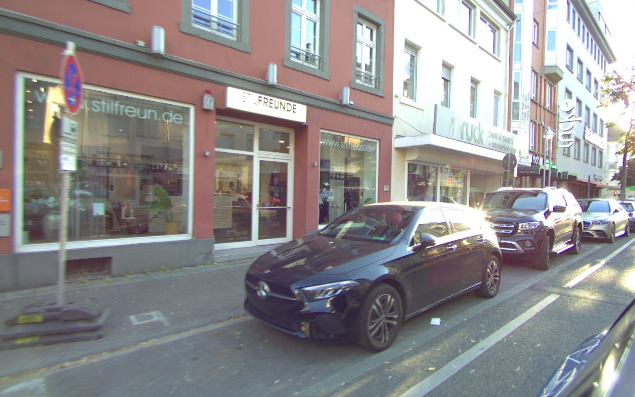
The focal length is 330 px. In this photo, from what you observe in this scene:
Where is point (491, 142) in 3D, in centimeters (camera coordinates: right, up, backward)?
(664, 188, -1220)

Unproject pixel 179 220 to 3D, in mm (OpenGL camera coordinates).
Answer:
(-2649, -497, -6504)

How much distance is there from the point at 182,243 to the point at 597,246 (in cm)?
1191

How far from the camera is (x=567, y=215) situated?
812cm

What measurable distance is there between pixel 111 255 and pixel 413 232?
15.6ft

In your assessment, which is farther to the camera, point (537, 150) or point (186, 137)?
point (537, 150)

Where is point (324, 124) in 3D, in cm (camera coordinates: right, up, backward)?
(29, 174, -848)

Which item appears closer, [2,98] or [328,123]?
[2,98]

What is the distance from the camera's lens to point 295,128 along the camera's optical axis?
8.53 m

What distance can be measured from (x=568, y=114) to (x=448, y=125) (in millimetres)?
17576

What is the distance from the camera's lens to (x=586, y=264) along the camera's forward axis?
727cm

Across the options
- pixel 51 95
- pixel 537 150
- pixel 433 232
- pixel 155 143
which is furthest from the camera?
pixel 537 150

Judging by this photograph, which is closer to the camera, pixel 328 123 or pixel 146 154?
pixel 328 123

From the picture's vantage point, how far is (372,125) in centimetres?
967

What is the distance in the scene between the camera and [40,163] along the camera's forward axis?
843cm

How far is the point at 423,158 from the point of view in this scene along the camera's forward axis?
35.5 ft

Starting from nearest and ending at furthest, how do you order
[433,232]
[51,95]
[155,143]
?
[433,232]
[51,95]
[155,143]

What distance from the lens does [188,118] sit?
652 cm

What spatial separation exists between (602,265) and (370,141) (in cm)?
639

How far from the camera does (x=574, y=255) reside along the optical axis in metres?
8.41

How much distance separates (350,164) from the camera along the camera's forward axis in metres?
11.2

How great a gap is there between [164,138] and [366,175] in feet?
21.6

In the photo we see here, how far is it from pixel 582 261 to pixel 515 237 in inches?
99.5
